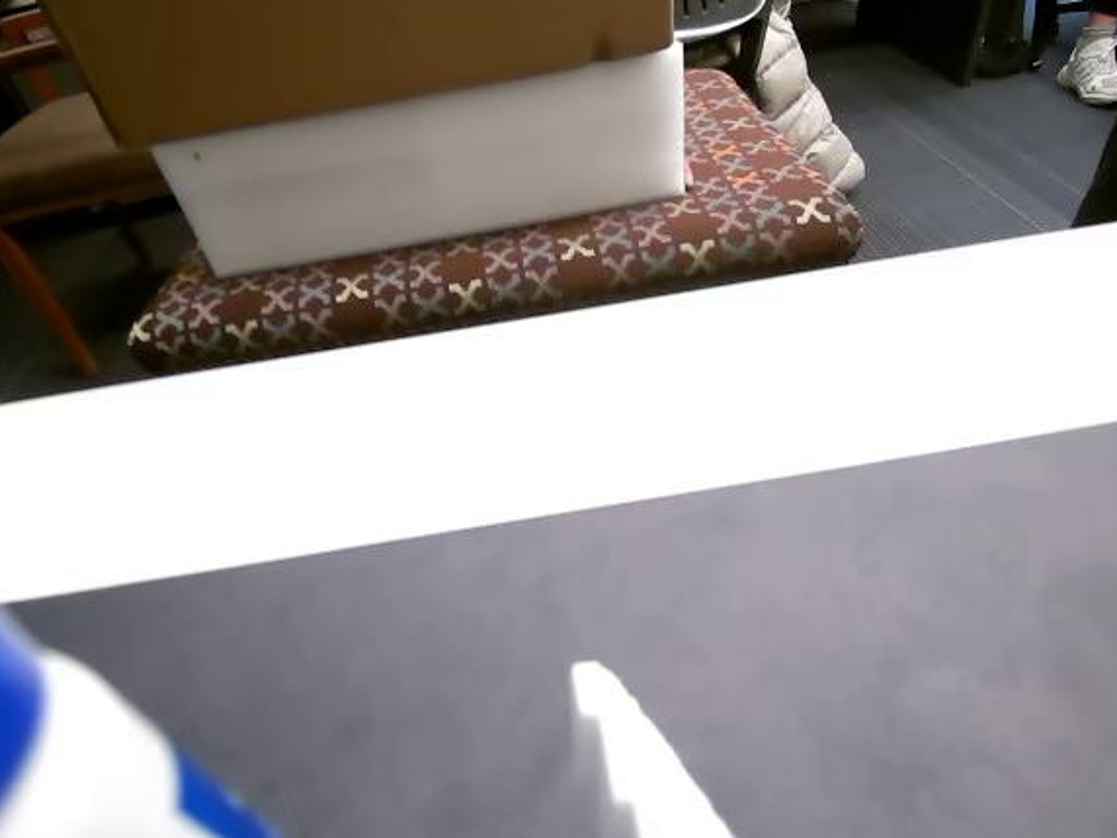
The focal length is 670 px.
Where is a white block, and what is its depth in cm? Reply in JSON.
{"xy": [418, 159], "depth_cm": 51.7}
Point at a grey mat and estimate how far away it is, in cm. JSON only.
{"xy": [787, 628], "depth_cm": 12.7}
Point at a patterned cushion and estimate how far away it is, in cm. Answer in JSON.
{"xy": [496, 262], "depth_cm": 53.0}
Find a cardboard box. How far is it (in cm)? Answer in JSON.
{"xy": [340, 2], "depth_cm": 44.3}
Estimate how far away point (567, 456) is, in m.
0.17
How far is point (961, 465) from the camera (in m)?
0.15
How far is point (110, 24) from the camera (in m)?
0.45
